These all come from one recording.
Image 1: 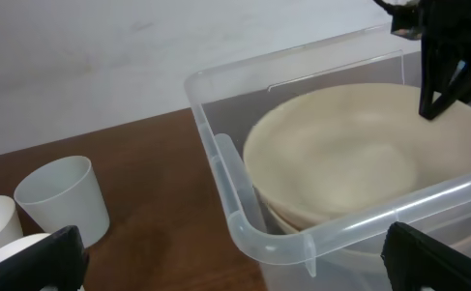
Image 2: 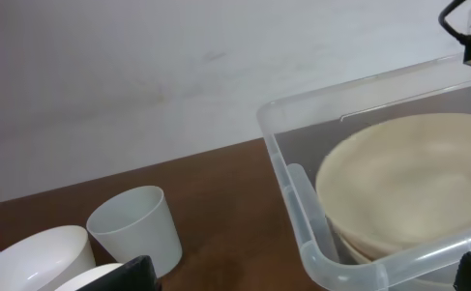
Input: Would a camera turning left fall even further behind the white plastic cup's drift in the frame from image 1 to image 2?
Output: yes
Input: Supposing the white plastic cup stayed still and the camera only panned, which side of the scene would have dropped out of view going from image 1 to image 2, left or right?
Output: right
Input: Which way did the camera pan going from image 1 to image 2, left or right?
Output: left
